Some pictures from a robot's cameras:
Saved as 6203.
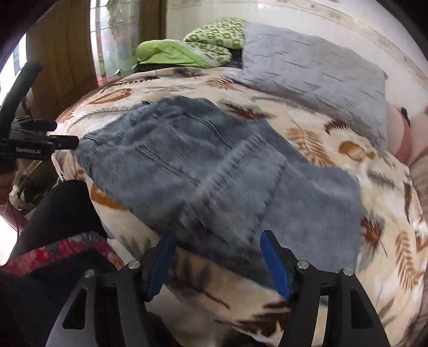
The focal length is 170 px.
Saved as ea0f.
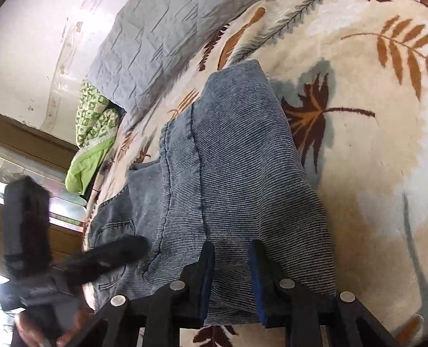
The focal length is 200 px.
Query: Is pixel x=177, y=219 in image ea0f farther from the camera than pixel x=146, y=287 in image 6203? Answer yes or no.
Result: yes
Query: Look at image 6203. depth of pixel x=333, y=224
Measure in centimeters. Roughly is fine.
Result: about 15 cm
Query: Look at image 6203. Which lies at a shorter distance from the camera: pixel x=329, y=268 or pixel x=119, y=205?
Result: pixel x=329, y=268
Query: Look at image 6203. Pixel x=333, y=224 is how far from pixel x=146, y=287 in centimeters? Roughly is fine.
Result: about 19 cm
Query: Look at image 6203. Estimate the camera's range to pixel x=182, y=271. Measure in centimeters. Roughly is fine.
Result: about 16 cm
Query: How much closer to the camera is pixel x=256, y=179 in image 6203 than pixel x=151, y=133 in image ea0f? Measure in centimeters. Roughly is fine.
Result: 26 cm
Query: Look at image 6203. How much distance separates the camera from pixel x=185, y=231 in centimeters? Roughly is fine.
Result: about 14 cm
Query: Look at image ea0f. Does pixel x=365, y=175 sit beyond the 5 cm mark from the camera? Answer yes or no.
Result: yes
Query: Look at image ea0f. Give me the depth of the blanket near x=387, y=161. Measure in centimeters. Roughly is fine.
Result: about 8 cm
